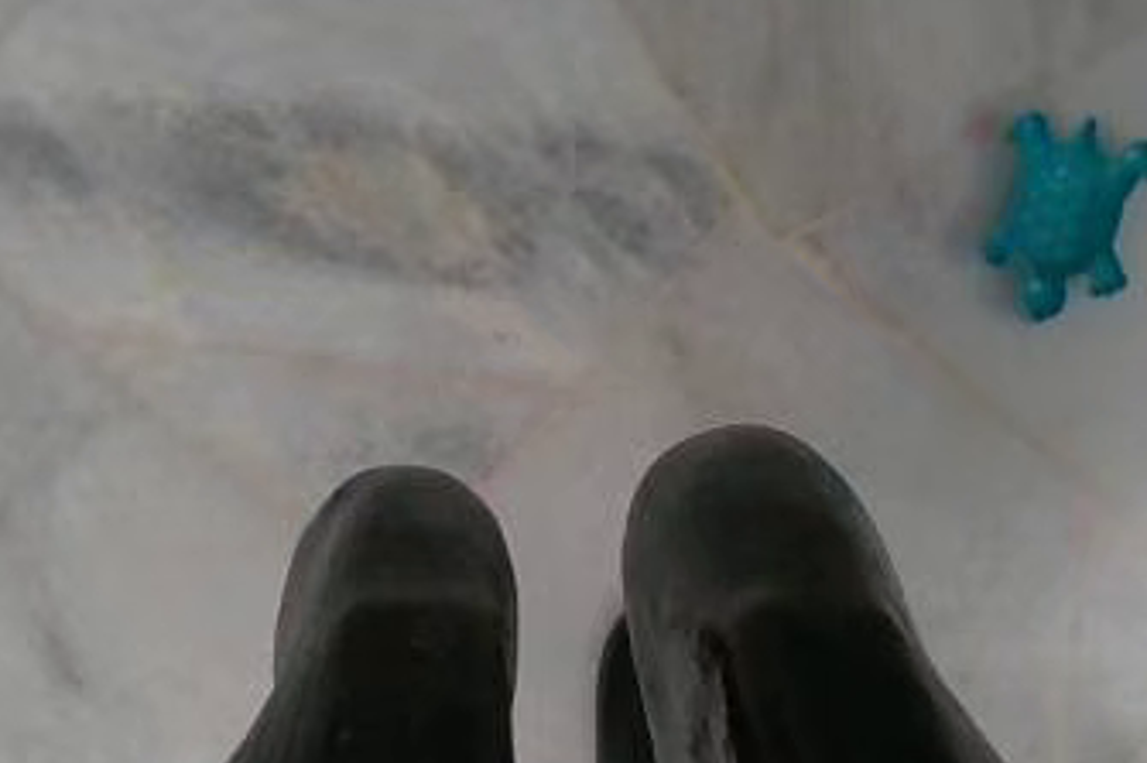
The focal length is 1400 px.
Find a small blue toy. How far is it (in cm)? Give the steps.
Position in the image: (1056, 227)
Opposite edges: (1049, 316), (1094, 120)
Size in pixels = √((1094 - 1049)² + (316 - 120)²) = 201 px
Actual size ≈ 9.0 cm
Distance = focal length · actual size / size in pixels = 1400 · 9.0 / 201 = 62.7 cm
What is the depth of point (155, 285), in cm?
65.7
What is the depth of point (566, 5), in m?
0.649
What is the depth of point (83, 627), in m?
0.656
